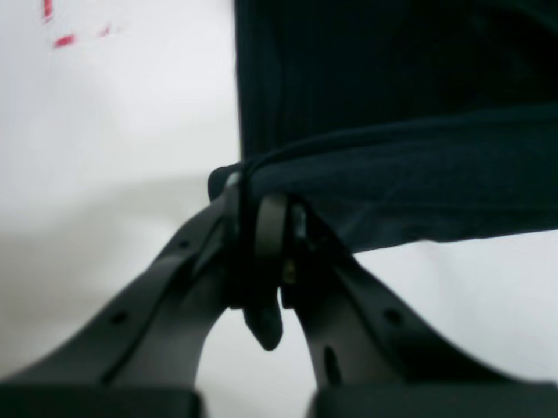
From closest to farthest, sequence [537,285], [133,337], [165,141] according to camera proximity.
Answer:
1. [133,337]
2. [537,285]
3. [165,141]

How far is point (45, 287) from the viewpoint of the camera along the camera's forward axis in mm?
294

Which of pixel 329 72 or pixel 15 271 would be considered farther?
pixel 15 271

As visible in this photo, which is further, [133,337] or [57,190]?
[57,190]

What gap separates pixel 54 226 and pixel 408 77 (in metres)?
0.328

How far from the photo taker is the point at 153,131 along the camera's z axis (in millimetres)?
263

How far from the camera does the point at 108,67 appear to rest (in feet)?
0.914

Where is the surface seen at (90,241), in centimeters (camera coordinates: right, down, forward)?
(-17.4, 3.0, 28.0)

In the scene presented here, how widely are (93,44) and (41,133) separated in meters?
0.102

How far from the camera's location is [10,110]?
1.030 ft

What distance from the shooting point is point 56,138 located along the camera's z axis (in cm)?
29.4

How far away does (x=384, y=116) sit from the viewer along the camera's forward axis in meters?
0.208

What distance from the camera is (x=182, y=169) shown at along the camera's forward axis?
25.5 centimetres

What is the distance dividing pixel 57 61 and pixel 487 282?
40.5 centimetres

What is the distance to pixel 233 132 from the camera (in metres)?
0.243

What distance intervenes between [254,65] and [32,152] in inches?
9.62

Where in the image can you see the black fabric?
(434,175)

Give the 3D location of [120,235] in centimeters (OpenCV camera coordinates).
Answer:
(-14.0, 2.4, 27.1)
